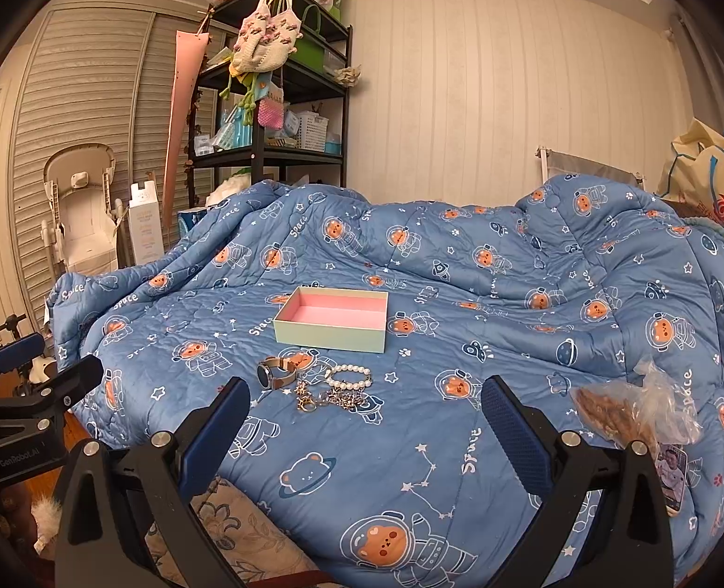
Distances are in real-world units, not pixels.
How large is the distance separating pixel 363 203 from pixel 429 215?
0.755 feet

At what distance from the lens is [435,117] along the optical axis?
1.35 m

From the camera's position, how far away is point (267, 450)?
28.2cm

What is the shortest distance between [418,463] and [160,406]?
1.158ft

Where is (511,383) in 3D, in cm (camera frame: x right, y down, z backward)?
(24.5, 14.7, -40.8)

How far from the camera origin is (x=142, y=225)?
74.3 cm

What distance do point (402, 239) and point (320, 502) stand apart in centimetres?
70.0

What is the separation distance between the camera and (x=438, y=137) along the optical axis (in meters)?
1.39

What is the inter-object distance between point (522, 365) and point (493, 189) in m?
1.24

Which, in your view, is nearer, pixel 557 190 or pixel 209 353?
pixel 209 353

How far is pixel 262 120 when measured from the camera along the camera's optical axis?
2.961 feet

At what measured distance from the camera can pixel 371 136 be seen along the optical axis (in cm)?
154.1

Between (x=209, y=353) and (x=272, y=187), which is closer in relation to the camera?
(x=209, y=353)

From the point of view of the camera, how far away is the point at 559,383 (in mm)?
385

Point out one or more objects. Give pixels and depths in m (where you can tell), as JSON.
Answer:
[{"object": "white pearl bracelet", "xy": [348, 375]}, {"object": "watch", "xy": [270, 373], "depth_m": 0.387}]

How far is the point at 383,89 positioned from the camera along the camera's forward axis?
1.39 meters

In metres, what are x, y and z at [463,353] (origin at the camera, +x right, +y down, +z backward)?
(0.182, 0.107, -0.487)
